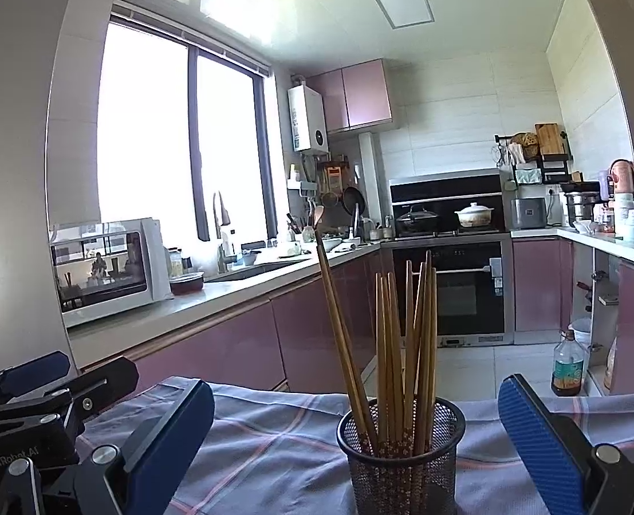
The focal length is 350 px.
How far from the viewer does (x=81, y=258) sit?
2.504 feet

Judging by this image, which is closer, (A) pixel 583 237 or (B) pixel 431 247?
(A) pixel 583 237

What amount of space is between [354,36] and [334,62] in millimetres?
433

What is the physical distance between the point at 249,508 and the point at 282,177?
7.829 feet

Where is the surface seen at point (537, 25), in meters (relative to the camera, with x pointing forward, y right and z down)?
(1.748, 1.504, -1.729)

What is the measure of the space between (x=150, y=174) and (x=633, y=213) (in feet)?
7.22

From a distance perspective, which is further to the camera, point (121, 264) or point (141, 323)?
point (121, 264)

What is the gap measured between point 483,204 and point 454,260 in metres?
0.60

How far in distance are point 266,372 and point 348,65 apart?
8.331ft

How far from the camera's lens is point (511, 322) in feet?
6.89

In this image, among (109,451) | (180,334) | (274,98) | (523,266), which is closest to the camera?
(109,451)

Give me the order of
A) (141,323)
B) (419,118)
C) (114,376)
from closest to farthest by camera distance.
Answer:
(114,376)
(141,323)
(419,118)

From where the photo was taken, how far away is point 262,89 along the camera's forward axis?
8.057 ft

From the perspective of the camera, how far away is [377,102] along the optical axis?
8.494ft

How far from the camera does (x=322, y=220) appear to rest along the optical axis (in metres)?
2.67

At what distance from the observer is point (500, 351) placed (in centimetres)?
205.5

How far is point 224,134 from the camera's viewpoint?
2.15 m

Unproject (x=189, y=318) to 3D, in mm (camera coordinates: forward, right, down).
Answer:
(856, -330, 152)

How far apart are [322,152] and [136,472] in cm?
281.5

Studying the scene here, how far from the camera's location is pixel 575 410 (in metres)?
0.28

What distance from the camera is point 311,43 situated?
7.291 feet

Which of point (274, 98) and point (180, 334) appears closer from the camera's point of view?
point (180, 334)

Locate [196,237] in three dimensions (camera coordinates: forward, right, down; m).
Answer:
(1.854, -0.661, -0.116)
